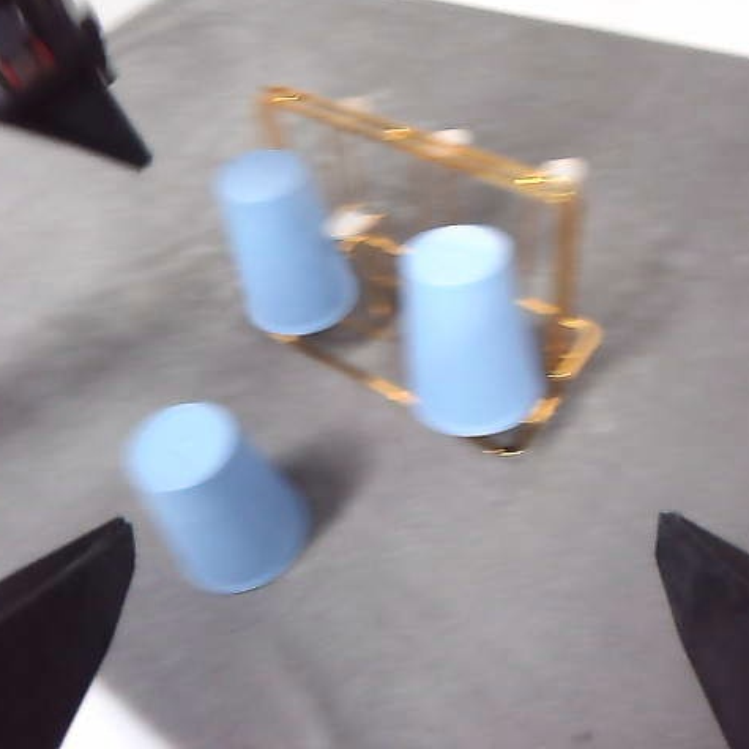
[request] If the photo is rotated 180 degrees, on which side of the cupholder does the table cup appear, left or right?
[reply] right
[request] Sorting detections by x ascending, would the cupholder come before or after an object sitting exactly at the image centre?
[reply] after
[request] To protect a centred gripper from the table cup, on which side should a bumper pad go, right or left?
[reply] left
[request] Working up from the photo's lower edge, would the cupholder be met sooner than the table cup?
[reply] no
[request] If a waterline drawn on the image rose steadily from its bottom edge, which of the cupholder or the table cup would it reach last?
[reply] the cupholder
